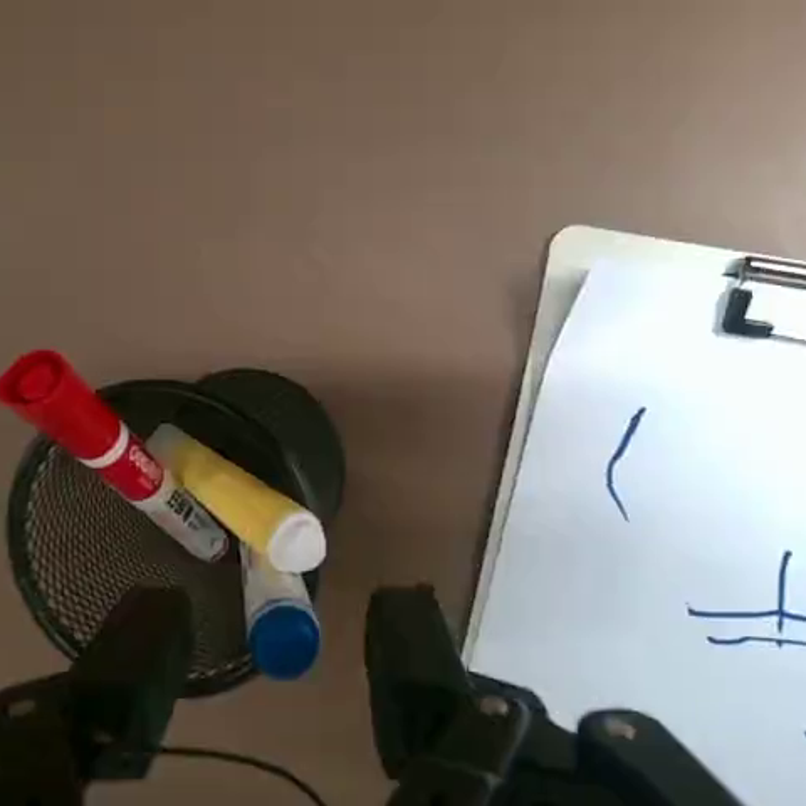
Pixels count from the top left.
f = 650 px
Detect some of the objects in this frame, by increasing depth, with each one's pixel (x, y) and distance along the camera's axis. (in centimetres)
- blue marker: [282, 627], 13.5 cm
- yellow glue stick: [291, 538], 15.0 cm
- black mesh pen holder: [76, 546], 20.7 cm

